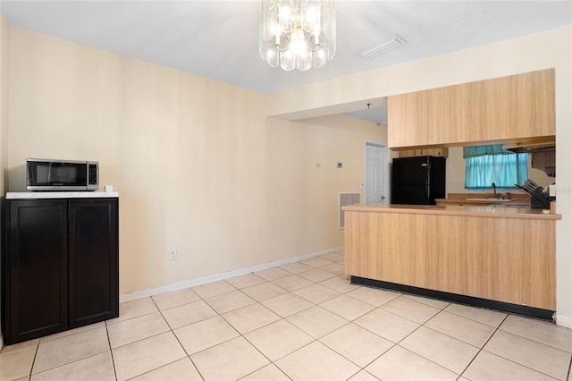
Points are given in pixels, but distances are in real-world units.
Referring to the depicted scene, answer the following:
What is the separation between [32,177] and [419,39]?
11.5 feet

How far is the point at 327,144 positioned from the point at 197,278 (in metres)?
3.16

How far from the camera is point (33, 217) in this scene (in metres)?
2.10

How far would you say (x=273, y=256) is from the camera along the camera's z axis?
4.16 meters

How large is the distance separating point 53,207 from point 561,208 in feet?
14.1

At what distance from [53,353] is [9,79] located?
2250 mm

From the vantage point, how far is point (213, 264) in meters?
3.50

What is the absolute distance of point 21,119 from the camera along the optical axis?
230 cm

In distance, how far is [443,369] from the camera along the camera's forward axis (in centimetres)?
174

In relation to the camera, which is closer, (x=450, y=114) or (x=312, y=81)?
(x=450, y=114)

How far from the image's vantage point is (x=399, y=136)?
10.2 ft

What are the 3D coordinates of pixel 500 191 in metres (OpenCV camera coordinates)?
(4.09, 0.03, 5.05)

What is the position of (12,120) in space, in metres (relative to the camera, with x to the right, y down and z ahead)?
(-2.34, -0.60, 2.27)

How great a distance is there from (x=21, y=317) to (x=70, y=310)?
0.29m

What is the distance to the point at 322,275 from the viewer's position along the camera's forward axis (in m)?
3.66

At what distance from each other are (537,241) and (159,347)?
131 inches

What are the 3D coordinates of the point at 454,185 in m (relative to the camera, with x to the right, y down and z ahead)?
(3.58, -0.10, 5.62)

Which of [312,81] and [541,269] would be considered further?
[312,81]

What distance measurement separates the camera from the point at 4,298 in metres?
2.01

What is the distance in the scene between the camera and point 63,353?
194cm

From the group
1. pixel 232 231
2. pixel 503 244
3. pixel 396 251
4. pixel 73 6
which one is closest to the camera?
pixel 73 6

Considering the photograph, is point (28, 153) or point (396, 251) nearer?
point (28, 153)

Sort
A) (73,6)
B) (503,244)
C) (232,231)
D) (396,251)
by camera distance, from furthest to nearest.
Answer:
(232,231) → (396,251) → (503,244) → (73,6)
